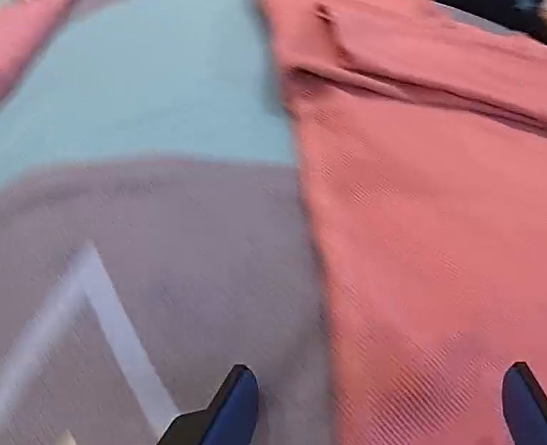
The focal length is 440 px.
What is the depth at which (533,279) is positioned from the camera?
0.538ft

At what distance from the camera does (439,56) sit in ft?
0.99

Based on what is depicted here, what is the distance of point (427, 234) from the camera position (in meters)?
0.17

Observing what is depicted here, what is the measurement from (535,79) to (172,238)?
0.34 m

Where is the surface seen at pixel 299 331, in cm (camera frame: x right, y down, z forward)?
(0.8, 3.5, 13.9)

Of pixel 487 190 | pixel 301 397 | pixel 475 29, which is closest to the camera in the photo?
pixel 301 397

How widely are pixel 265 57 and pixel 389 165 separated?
0.12 metres

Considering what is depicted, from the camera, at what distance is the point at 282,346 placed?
13.5cm

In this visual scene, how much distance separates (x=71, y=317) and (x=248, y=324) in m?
0.06

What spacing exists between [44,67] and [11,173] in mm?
144

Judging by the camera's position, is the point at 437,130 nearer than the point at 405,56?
Yes

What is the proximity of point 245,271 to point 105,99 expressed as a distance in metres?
0.14

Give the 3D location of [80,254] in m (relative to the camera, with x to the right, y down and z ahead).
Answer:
(-0.073, 0.010, 0.153)

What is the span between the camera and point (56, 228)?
16.2cm

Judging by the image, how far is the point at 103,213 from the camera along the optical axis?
166 mm

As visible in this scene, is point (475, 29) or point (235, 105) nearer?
point (235, 105)

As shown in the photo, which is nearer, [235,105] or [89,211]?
[89,211]

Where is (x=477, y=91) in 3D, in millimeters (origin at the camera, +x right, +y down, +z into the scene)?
(126, -87, 252)

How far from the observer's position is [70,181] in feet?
0.59

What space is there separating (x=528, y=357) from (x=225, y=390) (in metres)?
0.11

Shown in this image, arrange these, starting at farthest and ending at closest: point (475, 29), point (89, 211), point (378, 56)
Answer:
point (475, 29) → point (378, 56) → point (89, 211)

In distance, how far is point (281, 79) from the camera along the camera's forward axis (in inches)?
8.98

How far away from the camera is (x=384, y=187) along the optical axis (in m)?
0.19
